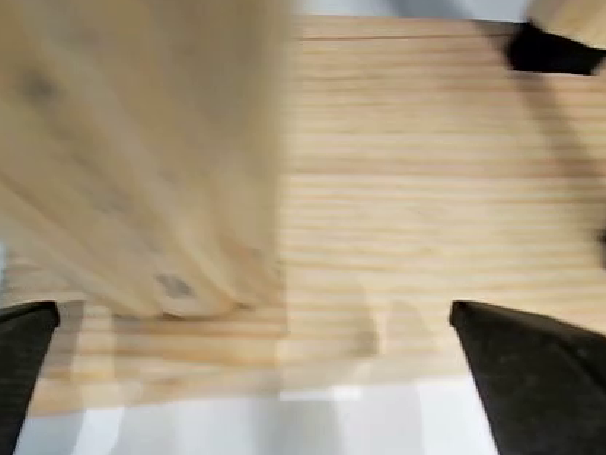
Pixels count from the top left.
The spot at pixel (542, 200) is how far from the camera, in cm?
15.0 cm

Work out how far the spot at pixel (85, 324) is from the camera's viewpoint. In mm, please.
110 mm

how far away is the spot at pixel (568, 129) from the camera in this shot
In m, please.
0.170 m

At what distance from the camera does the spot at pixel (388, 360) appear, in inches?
4.7 in

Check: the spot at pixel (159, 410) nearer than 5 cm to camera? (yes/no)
no

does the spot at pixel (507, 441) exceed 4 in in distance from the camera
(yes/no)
no

